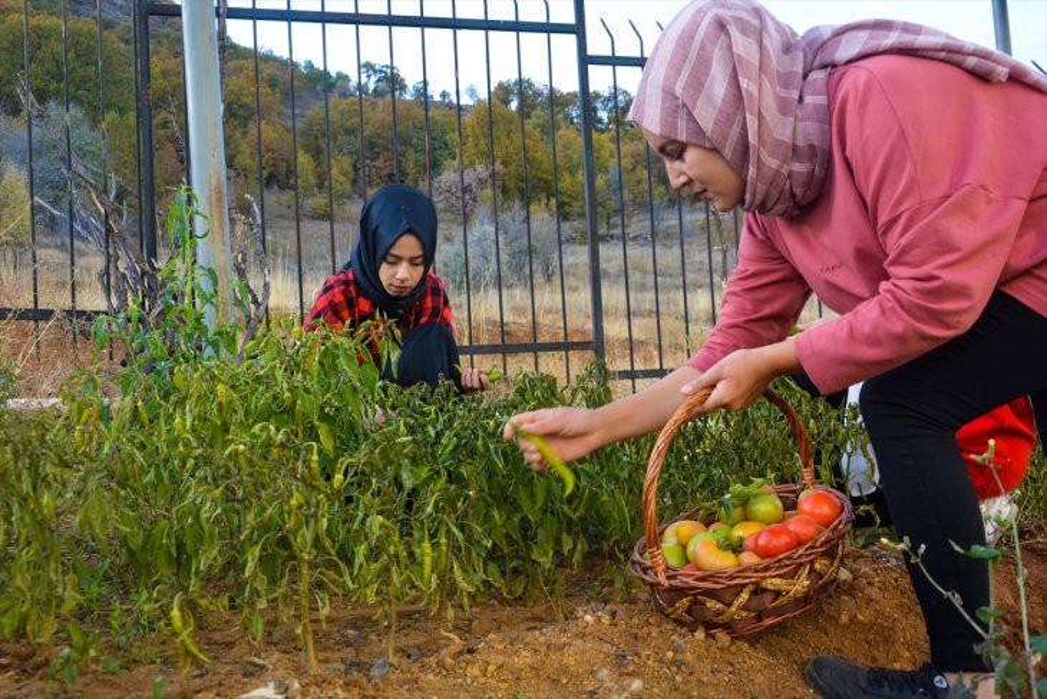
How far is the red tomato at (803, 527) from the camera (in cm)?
218.0
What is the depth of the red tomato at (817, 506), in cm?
226.5
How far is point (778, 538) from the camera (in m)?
2.131
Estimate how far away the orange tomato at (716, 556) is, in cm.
212.8
